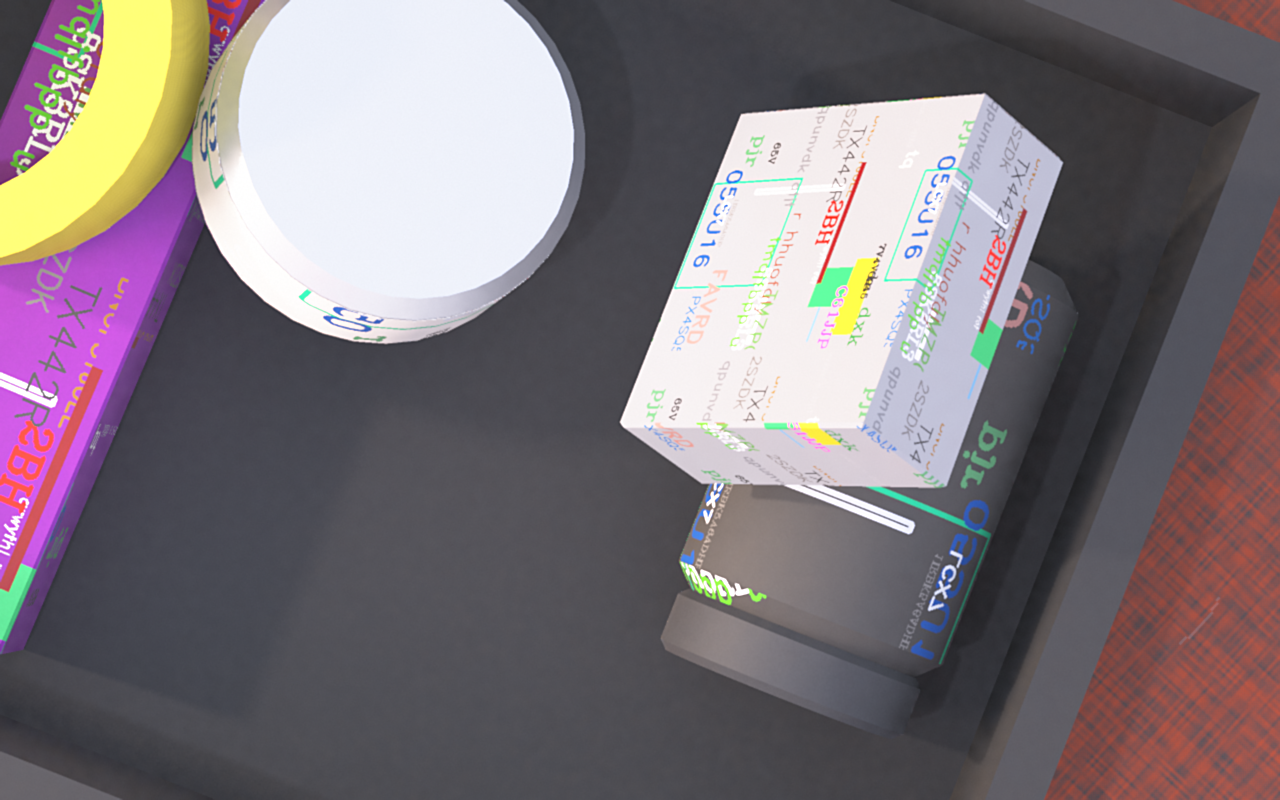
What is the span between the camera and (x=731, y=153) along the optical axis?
867 millimetres

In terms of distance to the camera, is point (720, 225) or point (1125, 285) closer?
point (720, 225)

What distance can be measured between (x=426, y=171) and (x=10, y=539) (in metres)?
0.130

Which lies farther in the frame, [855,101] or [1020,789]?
[855,101]

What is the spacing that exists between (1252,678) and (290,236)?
0.256 metres

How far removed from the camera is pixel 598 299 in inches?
36.45

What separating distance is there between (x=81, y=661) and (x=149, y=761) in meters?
0.029

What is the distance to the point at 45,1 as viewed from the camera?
0.928 m

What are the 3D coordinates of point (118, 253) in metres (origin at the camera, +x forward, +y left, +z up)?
(0.891, 0.120, 0.034)

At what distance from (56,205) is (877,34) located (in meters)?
0.208

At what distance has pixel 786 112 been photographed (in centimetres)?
86.0

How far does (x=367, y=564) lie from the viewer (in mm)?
924

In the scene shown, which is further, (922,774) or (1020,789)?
(922,774)

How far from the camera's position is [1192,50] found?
0.856 meters

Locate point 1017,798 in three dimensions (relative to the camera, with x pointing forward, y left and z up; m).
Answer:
(0.850, -0.083, -0.087)

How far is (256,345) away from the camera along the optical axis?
925 millimetres

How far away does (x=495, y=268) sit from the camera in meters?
0.864
